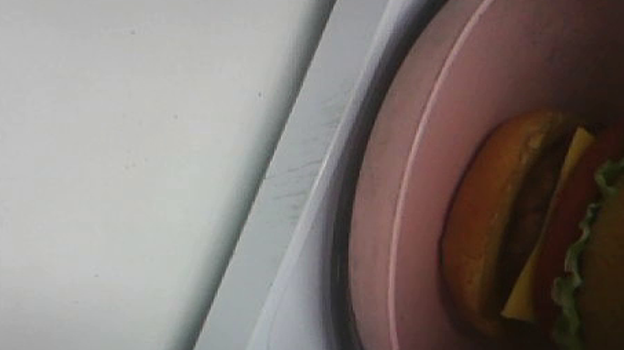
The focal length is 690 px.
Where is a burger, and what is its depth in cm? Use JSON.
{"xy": [546, 244], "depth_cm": 27.5}
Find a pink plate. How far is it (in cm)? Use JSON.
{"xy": [524, 40], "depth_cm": 30.7}
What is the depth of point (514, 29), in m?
0.302
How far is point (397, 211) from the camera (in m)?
0.232
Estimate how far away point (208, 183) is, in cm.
29.5
